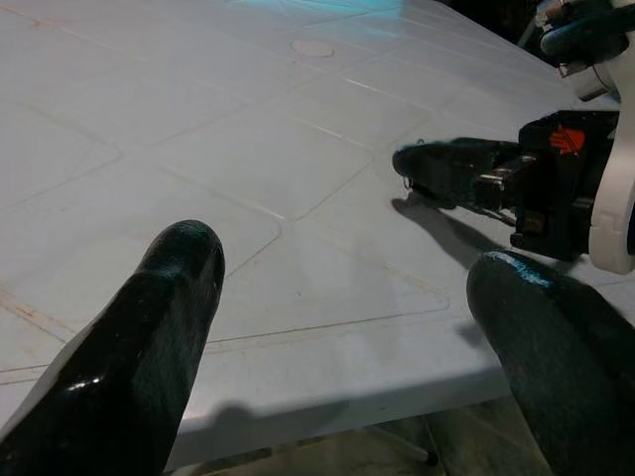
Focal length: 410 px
The depth of the spot at (552, 39) is 145mm.
Seen from the camera, the spot at (36, 22) lies at a depth of 359mm.
In camera coordinates, the spot at (608, 147) has a depth of 160mm.
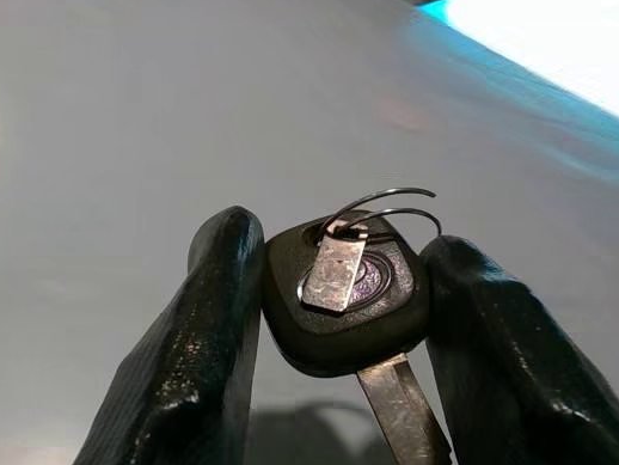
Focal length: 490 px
The depth of the spot at (8, 320) is 119mm.
Seen from the camera, the spot at (559, 365) lies at a depth of 64mm.
In camera coordinates, the spot at (424, 417) has a depth of 85mm.
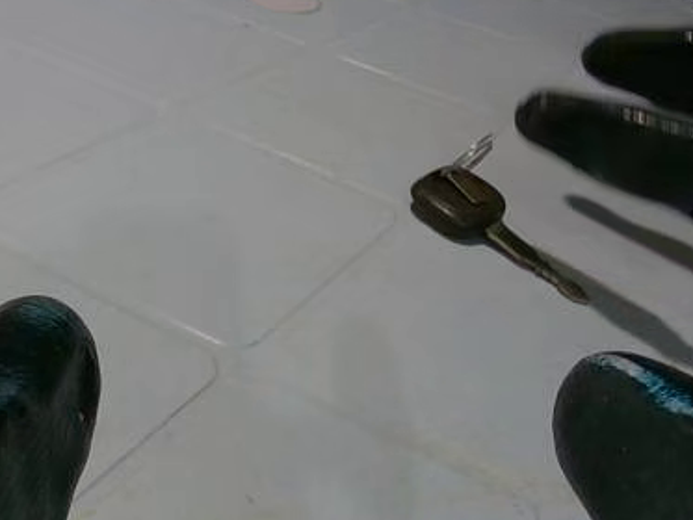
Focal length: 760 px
The depth of the spot at (617, 275) is 294mm.
Seen from the camera, the spot at (13, 517) lies at a depth of 66mm.
In camera coordinates, the spot at (130, 277) has a depth of 230mm.
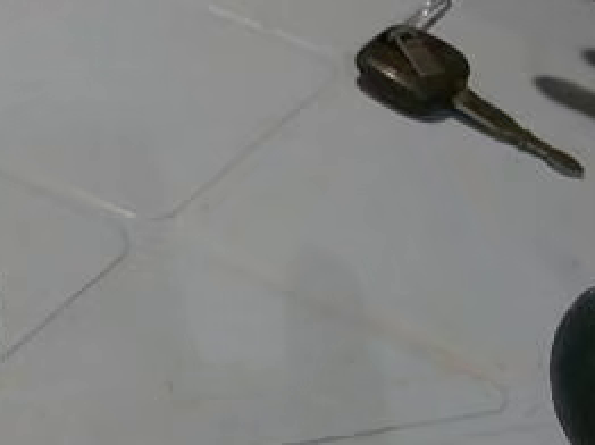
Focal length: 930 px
The depth of the spot at (557, 278) is 246mm.
Seen from the camera, the spot at (114, 173) lies at a depth of 239mm.
In camera coordinates, the spot at (459, 160) has a depth of 278mm.
